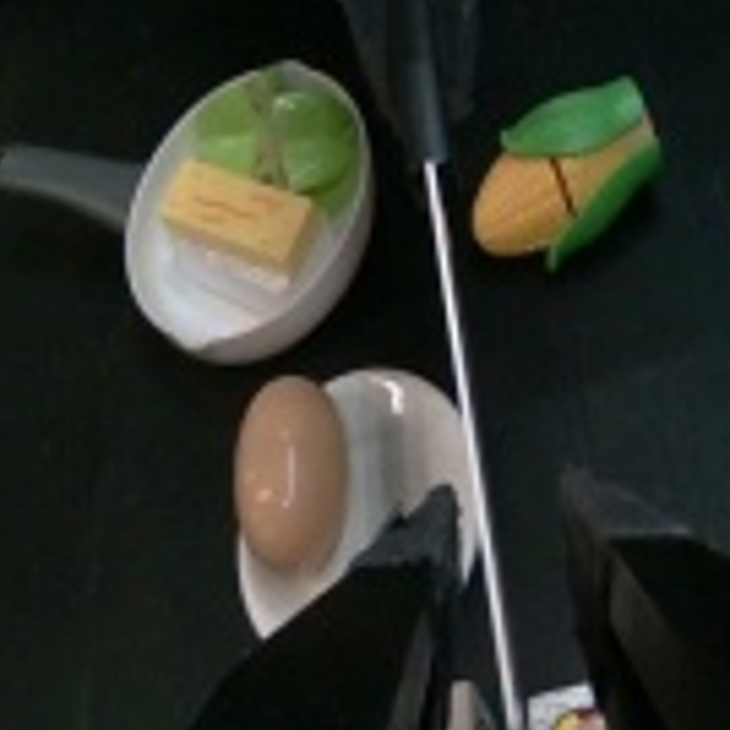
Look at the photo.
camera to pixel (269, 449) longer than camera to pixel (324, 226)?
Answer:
no
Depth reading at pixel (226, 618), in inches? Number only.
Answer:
13.8
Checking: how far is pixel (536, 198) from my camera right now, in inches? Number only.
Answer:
13.8
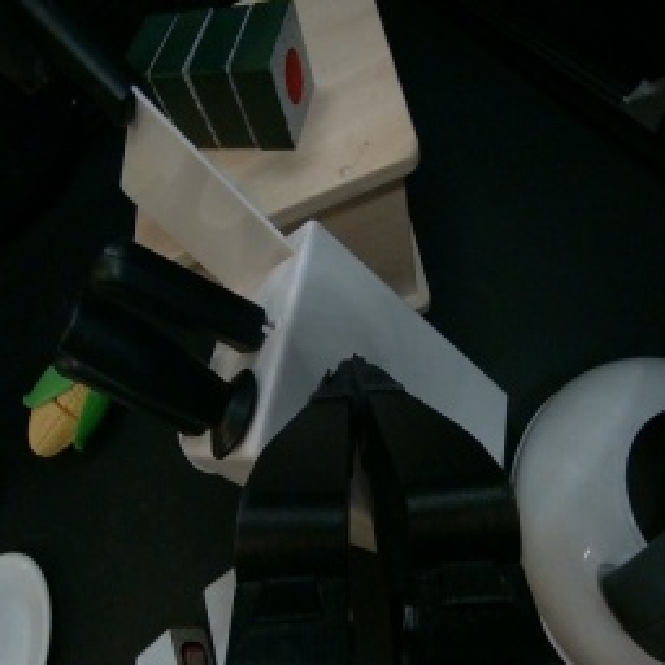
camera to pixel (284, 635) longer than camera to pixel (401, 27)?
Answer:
no
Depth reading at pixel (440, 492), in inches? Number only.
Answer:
3.0
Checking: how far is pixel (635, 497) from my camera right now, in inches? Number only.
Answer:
6.2
